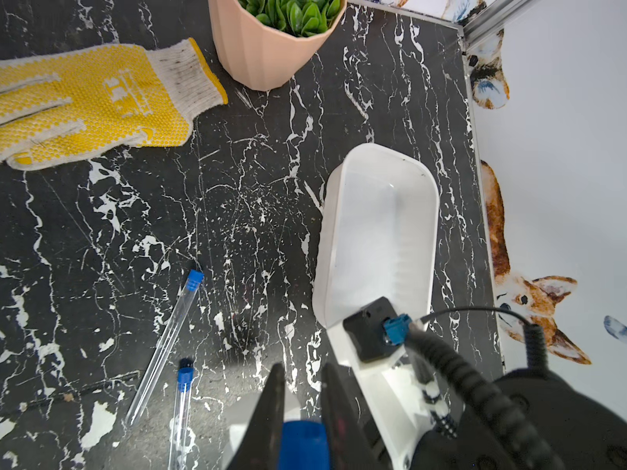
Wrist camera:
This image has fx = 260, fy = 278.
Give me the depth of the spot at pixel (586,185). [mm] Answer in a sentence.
The z-distance from the camera to the spot at pixel (586,185) is 465 millimetres.
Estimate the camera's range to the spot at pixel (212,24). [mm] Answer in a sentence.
The distance from the camera to the spot at pixel (212,24) is 269 millimetres.
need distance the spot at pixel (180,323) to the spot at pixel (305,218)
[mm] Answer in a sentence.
Measured point to point, the spot at pixel (180,323) and the spot at pixel (305,218) are 194 millimetres apart.
